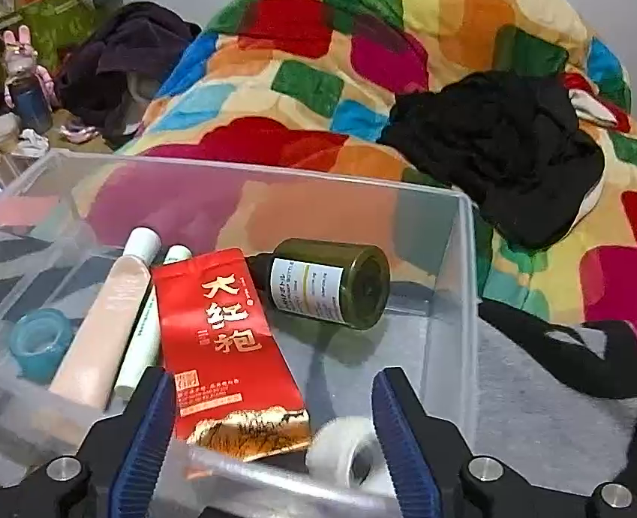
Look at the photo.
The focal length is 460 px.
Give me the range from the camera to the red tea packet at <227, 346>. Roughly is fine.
Roughly 22cm.

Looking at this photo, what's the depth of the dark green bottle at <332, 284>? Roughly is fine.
The dark green bottle at <332, 284> sits about 21cm away.

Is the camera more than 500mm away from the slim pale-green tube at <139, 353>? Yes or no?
no

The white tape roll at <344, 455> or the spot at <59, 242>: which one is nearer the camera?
Looks like the white tape roll at <344, 455>.

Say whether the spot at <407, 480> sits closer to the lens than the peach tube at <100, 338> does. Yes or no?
yes

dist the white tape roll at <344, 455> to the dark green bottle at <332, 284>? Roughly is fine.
The distance is about 8cm.

